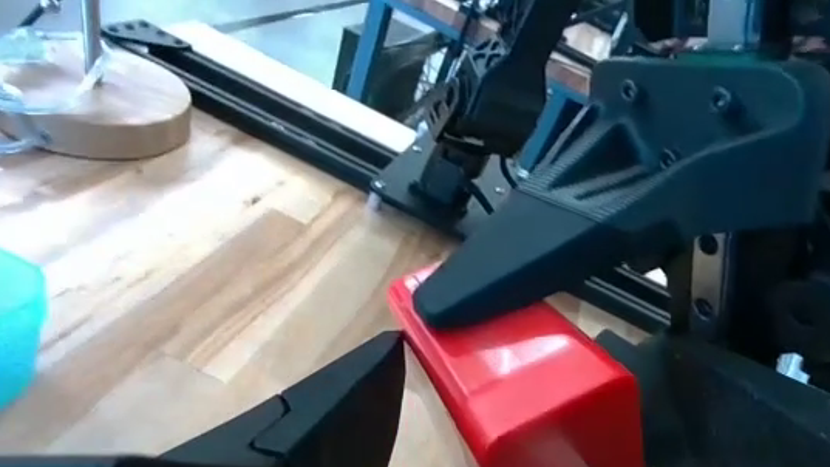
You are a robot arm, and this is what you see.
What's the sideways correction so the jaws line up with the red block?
Left: 7 millimeters.
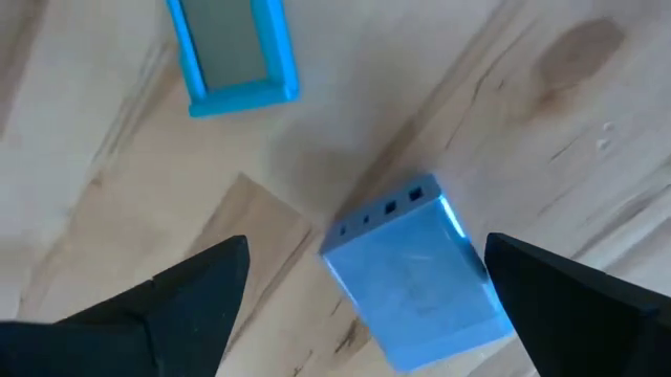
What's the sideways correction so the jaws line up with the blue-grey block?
Right: 12 millimeters.
